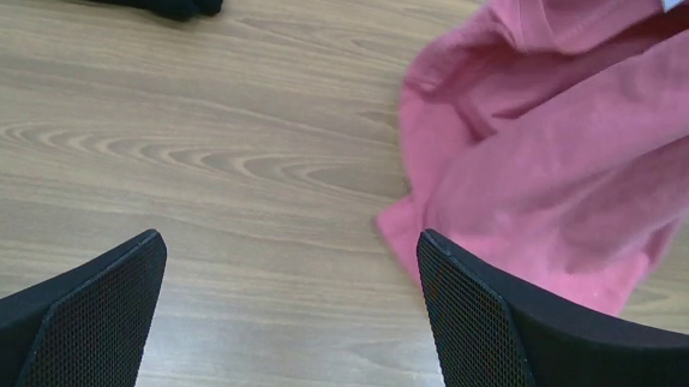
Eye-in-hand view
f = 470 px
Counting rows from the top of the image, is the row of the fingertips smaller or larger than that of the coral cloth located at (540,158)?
larger
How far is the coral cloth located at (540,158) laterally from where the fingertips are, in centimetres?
16.9 to the right
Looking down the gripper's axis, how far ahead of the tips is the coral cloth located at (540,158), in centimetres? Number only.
14.1
